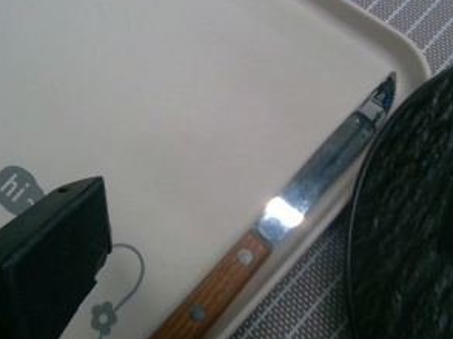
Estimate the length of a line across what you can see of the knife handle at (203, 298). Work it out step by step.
Physical size ≈ 1.3 cm
Edge pixels: (194, 290), (219, 313)
Size in the image = sqrt((219 - 194)^2 + (313 - 290)^2) = 34 px
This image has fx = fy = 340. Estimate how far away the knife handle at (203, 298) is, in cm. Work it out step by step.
Distance = focal length * physical size / size in the image = 340 * 1.3 / 34 = 13.0 cm
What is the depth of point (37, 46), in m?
0.19
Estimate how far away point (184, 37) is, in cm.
18.5
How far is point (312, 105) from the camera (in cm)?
16.7
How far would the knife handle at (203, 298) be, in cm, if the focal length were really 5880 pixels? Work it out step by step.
Distance = focal length * physical size / size in the image = 5880 * 1.3 / 34 = 224.8 cm
